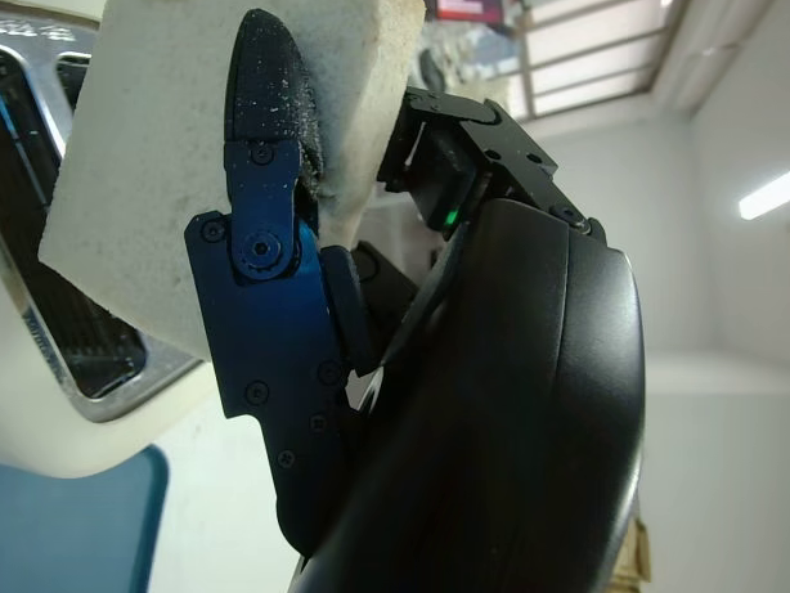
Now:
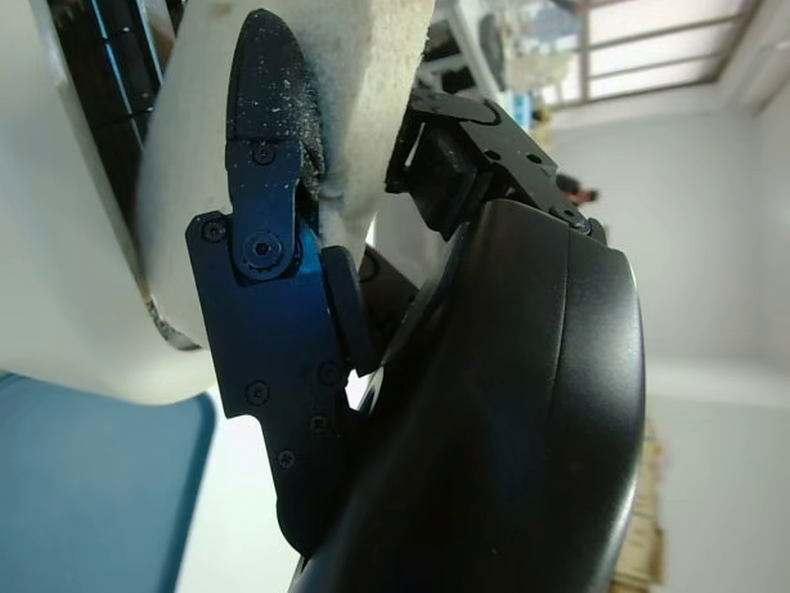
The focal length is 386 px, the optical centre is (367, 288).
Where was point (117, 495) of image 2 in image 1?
[69, 559]
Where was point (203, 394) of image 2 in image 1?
[150, 447]
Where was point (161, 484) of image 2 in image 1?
[115, 543]
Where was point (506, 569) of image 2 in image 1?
on the gripper
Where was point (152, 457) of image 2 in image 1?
[103, 517]
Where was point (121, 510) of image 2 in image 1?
[75, 573]
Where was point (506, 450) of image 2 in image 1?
on the gripper
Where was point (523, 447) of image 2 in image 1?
on the gripper
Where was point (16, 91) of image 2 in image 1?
out of view
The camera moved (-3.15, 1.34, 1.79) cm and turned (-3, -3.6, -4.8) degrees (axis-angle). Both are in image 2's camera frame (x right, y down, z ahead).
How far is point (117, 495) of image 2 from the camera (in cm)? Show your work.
Same point in image 1: (69, 559)
Lens distortion: too large to triangulate
Depth by eye ≈ 27.5 cm
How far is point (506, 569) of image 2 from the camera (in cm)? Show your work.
Same point in image 1: it moves with the camera, so can't triangulate
Depth by eye ≈ 4.8 cm
